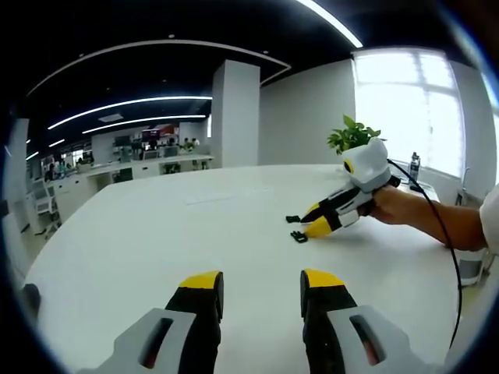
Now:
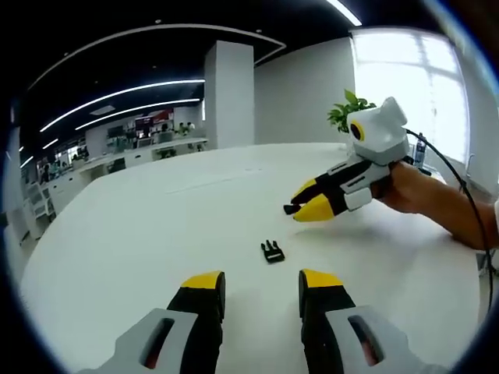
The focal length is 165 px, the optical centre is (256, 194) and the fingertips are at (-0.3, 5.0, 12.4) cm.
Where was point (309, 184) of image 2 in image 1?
[314, 207]
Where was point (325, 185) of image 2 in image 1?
[326, 208]
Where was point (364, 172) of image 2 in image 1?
[354, 198]
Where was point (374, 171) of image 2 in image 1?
[361, 197]
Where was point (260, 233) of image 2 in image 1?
[262, 246]
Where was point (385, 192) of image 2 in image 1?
[372, 210]
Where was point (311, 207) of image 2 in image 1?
[314, 226]
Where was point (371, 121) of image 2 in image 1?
[359, 159]
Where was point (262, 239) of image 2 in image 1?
[265, 250]
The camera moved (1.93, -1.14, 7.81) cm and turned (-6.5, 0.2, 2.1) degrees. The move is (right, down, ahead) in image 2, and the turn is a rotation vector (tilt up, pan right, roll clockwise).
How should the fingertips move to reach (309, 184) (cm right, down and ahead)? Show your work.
Same point in image 1: (314, 207)
Lens distortion: small
Corrected for the turn = (314, 207) rotated by (6.5, -0.2, -2.1) degrees = (313, 186)
Disparity in x = 313 - 309 = 4 px, too small to triangulate
Depth: about 22.4 cm
Right of the camera: about 7.5 cm
Down from the camera: about -1.4 cm
From the fingertips = (right, down, depth) - fingertips = (7.5, -1.4, 22.4) - (-0.3, 5.0, 12.4) = (7.8, -6.4, 10.0) cm
Between the fingers? no
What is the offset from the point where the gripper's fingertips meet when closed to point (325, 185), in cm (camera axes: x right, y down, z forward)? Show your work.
Same point in image 1: (326, 208)
Lens distortion: small
Corrected for the turn = (326, 208) rotated by (6.5, -0.2, -2.1) degrees = (325, 187)
Disparity in y = 187 - 185 = 2 px, too small to triangulate
Depth: about 21.4 cm
Right of the camera: about 9.6 cm
Down from the camera: about -1.2 cm
From the fingertips = (right, down, depth) - fingertips = (9.6, -1.2, 21.4) - (-0.3, 5.0, 12.4) = (9.9, -6.2, 9.0) cm
Between the fingers? no
